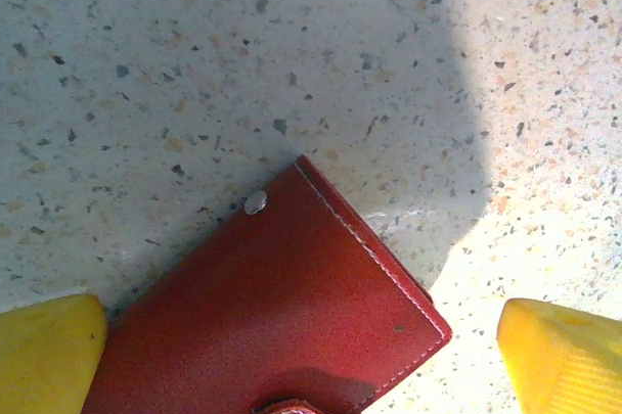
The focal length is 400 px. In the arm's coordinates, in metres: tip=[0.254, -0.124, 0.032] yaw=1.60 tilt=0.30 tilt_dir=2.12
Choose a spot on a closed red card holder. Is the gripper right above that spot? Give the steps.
Closed red card holder: at (275, 320)
Going straight down, the gripper lands at: (295, 306)
Offset right in the image: about -0.005 m
Offset up in the image: about -0.003 m
Image right, in the arm's axes = (cos(yaw), sin(yaw)) = (cos(1.60), sin(1.60)) = (-0.029, 1.000)
Image up, in the arm's axes = (-sin(yaw), cos(yaw)) = (-1.000, -0.029)
Move = offset right * image right + offset up * image up = -0.005 * (-0.029, 1.000) + (-0.003) * (-1.000, -0.029) = (0.003, -0.005) m
Goal = tip + move = (0.254, -0.124) + (0.003, -0.005) = (0.257, -0.129) m
Distance to move = sqrt(0.003^2 + (-0.005)^2) = 0.006 m
Lined up (within 0.02 m)? 0.006 < 0.02, so yes
